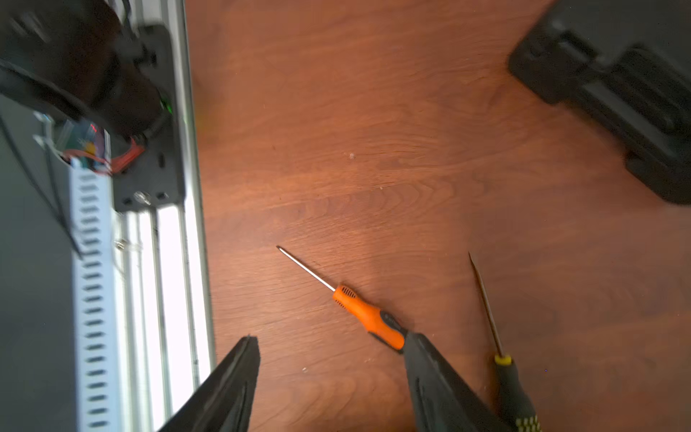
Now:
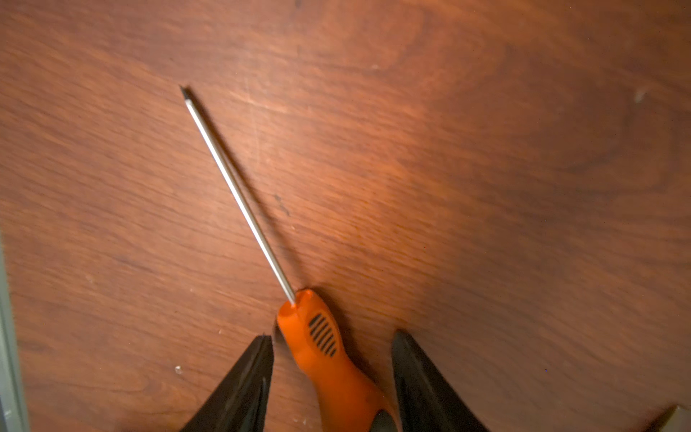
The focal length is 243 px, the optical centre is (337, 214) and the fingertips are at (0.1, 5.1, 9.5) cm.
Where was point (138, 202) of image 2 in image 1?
[270, 292]
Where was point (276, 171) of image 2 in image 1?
[310, 254]
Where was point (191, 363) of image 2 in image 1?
[309, 360]
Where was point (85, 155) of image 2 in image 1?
[247, 286]
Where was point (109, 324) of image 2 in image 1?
[267, 364]
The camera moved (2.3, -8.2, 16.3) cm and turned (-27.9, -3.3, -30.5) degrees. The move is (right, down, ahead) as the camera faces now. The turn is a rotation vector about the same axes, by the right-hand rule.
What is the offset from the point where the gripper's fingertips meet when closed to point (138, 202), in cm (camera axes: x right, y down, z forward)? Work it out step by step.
Match in image 1: (270, 292)
Lens distortion: small
Without the rotation = (270, 292) rotated by (27.9, 3.3, 30.5) degrees = (286, 135)
Disparity in x = 286 - 138 = 148 px
Pixels from centre = 286 - 337 = -51 px
Depth = (focal length * move right - pixels from centre * move ahead) / disparity = (243 * 2.3 - (-51) * 16.3) / 148 = (558.9 - (-831.3)) / 148 = 1390.2 / 148 = 9.4 cm
Right of the camera = (x - centre x) * depth / focal length = (138 - 337) * 9.4 / 243 = -7.7 cm
Down from the camera = (y - centre y) * depth / focal length = (202 - 214) * 9.4 / 243 = -0.5 cm
Offset = (right, down, depth) - fingertips = (-7.7, -0.5, 9.4) - (0.1, 5.1, 9.5) = (-7.8, -5.6, -0.1) cm
Would closing now pinch that exact spot? no
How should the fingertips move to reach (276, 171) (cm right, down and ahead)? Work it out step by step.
Match in image 1: (310, 254)
Lens distortion: small, but non-square pixels can throw off triangulation
Depth ~ 8.0 cm
Right of the camera = (x - centre x) * depth / focal length = (276 - 337) * 8.0 / 243 = -2.0 cm
Down from the camera = (y - centre y) * depth / focal length = (171 - 214) * 8.0 / 243 = -1.4 cm
Offset = (right, down, depth) - fingertips = (-2.0, -1.4, 8.0) - (0.1, 5.1, 9.5) = (-2.1, -6.5, -1.5) cm
Would closing now pinch that exact spot? no
